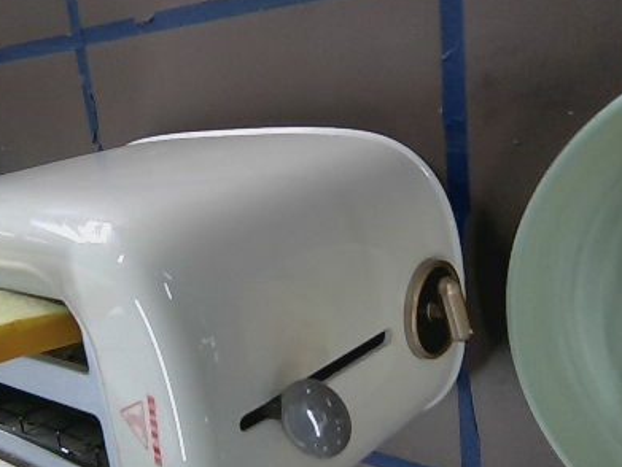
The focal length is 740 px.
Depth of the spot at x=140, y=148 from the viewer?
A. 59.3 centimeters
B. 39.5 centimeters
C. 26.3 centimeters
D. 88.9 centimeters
B. 39.5 centimeters

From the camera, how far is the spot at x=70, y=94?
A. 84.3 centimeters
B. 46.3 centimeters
B. 46.3 centimeters

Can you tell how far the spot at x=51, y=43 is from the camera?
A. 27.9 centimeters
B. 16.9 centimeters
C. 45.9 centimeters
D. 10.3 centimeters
C. 45.9 centimeters

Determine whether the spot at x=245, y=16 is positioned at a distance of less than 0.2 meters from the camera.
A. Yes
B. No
B. No

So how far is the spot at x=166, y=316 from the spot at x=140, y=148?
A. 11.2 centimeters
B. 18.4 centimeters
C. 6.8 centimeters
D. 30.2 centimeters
B. 18.4 centimeters

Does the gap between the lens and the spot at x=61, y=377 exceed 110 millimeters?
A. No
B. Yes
B. Yes

